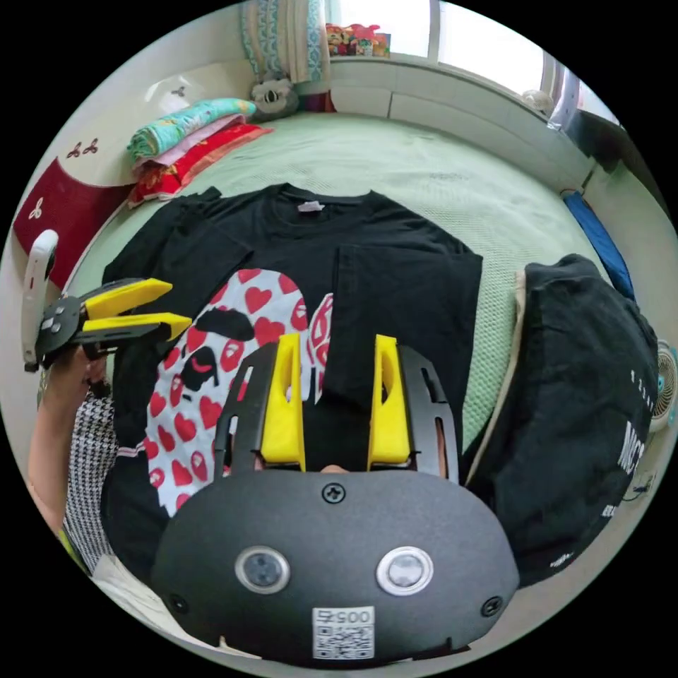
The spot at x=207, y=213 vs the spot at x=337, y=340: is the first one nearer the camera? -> No.
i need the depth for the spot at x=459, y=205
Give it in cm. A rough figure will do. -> The estimated depth of the spot at x=459, y=205 from the camera is 32 centimeters.
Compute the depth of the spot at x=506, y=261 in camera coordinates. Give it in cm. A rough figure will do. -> Relative to the camera, the spot at x=506, y=261 sits at a depth of 25 centimeters.
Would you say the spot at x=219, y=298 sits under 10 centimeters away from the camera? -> No.
